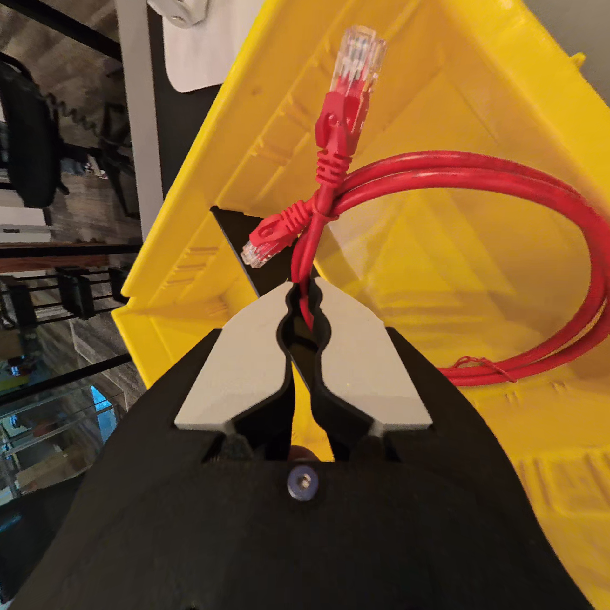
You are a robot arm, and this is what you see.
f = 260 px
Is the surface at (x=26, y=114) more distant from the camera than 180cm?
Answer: No
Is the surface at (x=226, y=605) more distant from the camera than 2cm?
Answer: Yes
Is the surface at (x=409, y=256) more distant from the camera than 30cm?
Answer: No
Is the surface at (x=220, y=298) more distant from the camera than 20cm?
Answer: Yes
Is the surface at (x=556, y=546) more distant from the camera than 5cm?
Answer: Yes
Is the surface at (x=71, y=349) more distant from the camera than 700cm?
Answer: No
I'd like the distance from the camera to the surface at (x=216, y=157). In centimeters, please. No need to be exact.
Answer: 13cm
